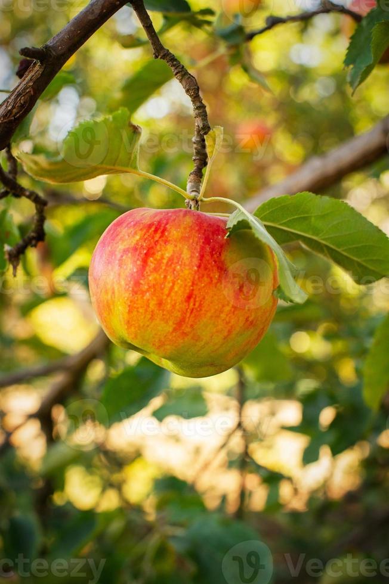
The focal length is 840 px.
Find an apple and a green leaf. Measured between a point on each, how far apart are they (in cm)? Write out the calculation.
Apple: pixel (184, 289), depth ≈ 34.1 cm
Green leaf: pixel (89, 151), depth ≈ 33.7 cm
Offset in the image plane ≈ 6.7 cm
Depth offset = 34.1 - 33.7 = 0.4 cm
Straight-line distance = sqrt(offset in the image plane^2 + depth offset^2) = sqrt(6.7^2 + 0.4^2) = 6.7 cm
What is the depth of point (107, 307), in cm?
35.9
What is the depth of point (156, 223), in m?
0.353
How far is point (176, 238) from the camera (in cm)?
34.6
